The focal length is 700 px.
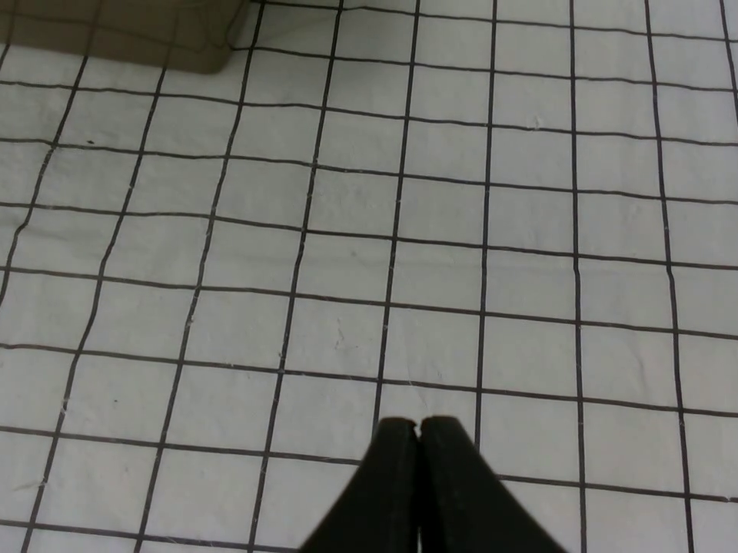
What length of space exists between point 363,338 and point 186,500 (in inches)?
4.27

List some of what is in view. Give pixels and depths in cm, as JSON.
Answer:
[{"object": "bin", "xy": [118, 30], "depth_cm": 42.3}]

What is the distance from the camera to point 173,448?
1.051 ft

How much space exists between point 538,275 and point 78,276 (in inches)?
9.18

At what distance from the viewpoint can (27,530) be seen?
0.306m

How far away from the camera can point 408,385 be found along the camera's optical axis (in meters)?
0.332

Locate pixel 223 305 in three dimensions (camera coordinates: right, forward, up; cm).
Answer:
(-7.3, 35.1, -1.4)

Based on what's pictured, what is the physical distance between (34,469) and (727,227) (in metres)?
0.362

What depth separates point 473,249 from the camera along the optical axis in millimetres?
364

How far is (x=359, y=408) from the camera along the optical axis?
1.074ft

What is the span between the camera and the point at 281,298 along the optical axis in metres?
0.352

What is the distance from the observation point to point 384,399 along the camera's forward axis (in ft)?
1.080

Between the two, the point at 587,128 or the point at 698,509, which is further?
the point at 587,128

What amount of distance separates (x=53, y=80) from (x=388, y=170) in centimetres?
20.2

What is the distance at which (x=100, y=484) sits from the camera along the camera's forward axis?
0.314 metres

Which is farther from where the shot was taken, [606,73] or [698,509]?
[606,73]

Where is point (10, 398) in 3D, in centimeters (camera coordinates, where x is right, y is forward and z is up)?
(-16.6, 33.1, -5.7)
